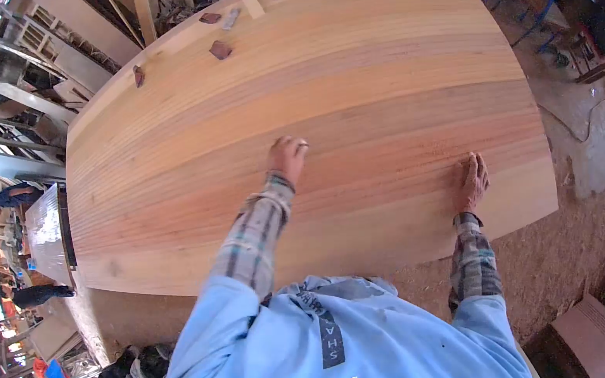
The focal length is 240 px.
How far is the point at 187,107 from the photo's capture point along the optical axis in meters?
0.701

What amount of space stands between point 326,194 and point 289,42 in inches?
18.38

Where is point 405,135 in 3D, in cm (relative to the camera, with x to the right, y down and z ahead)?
(25.4, -13.2, 54.0)

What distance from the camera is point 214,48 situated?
0.677m

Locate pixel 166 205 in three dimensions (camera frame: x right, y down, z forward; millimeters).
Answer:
(-474, 57, 730)

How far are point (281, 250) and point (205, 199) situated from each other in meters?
0.283

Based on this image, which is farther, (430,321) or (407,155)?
(407,155)

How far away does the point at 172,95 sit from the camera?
72.0cm

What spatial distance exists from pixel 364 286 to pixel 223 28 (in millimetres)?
895

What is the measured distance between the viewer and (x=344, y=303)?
0.308 m

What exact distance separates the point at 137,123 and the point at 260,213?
2.403ft

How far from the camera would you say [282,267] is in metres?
0.645

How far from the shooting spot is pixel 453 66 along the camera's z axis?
19.79 inches

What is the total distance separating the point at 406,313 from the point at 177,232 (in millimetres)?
725

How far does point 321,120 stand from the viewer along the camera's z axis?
0.582 m

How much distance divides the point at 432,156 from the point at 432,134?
5.8cm

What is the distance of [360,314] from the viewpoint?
11.04 inches

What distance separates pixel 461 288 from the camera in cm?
35.5

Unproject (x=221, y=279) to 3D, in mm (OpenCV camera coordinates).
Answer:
(-117, 131, 315)
